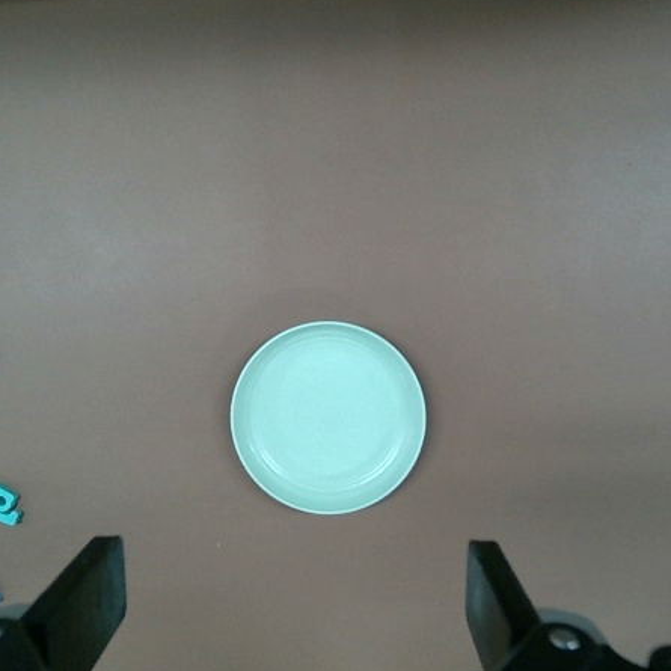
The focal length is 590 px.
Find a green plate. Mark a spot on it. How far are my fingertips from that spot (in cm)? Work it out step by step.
Where the fingertips would meet: pixel (301, 554), depth ≈ 16.4 cm
Green plate: pixel (329, 418), depth ≈ 61.3 cm
Ahead = object depth - fingertip depth = 61.3 - 16.4 = 44.9 cm
Right of the fingertips ≈ 0.0 cm
Down from the fingertips ≈ 2.1 cm
Straight-line distance = √(ahead² + right² + down²) = √(44.9² + 0.0² + 2.1²) = 44.9 cm
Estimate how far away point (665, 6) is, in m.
0.579
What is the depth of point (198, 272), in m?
0.611
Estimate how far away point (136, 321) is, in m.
0.616
